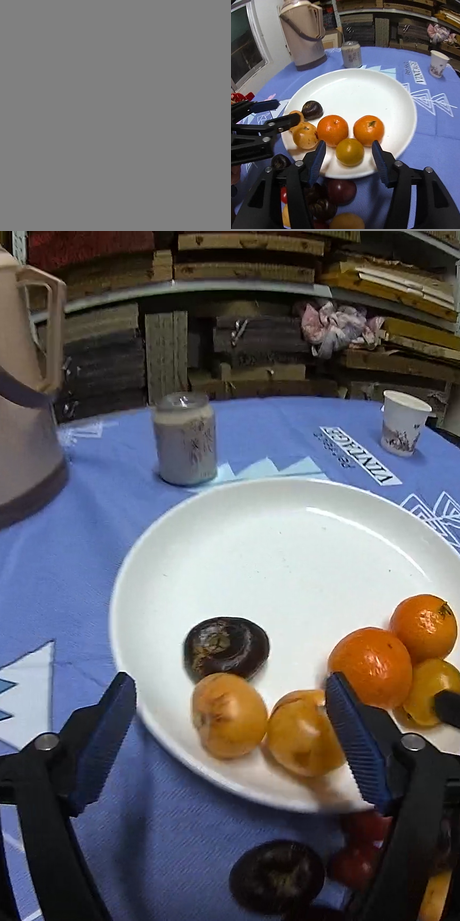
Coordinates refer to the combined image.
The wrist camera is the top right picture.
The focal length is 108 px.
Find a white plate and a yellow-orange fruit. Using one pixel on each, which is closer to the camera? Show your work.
White plate: pixel (359, 91), depth: about 25.1 cm
Yellow-orange fruit: pixel (349, 152), depth: about 12.7 cm
Comparison: 12.7 < 25.1
Closer: yellow-orange fruit
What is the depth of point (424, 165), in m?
0.129
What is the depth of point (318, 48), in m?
0.386
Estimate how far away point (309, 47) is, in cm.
35.2
